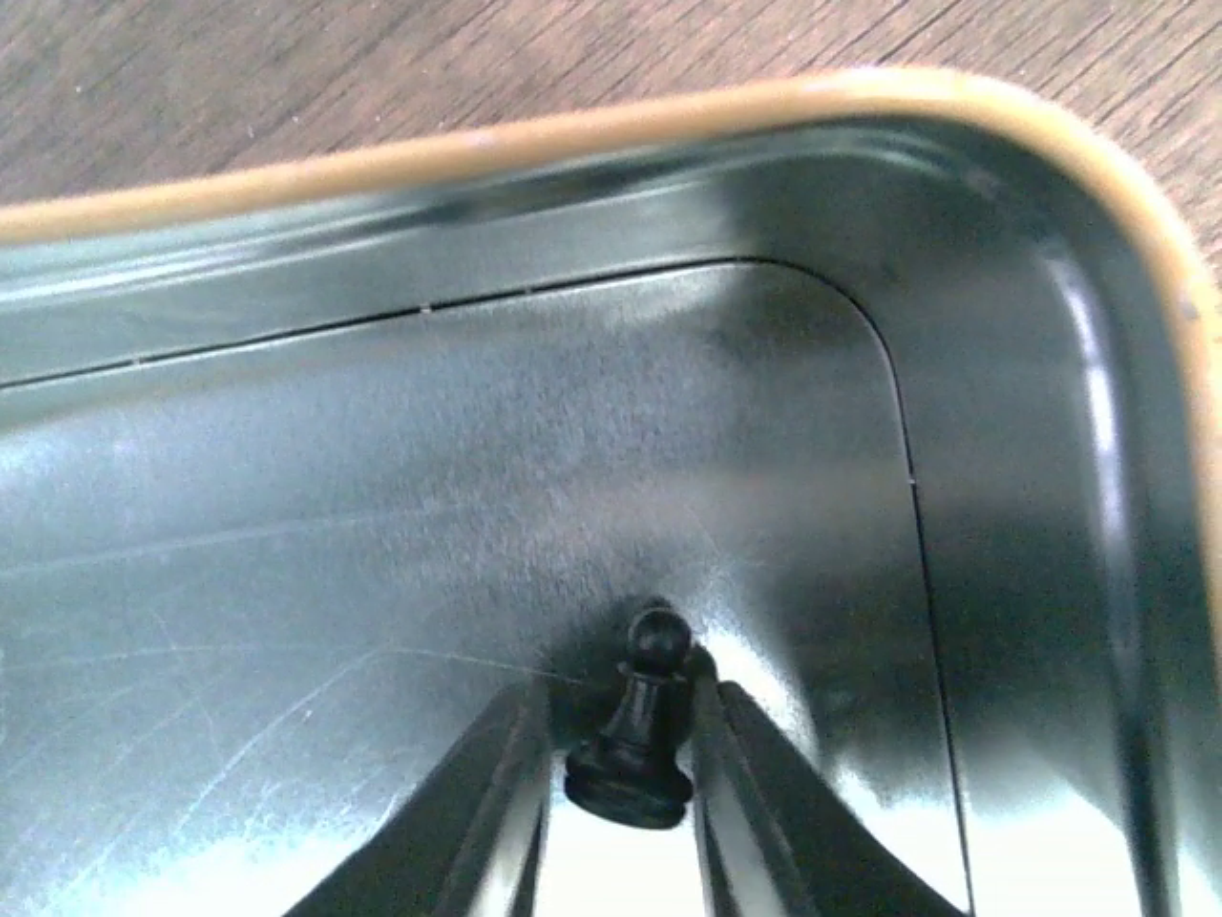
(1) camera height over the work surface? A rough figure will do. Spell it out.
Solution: ten centimetres
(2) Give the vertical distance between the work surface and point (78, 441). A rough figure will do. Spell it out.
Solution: zero centimetres
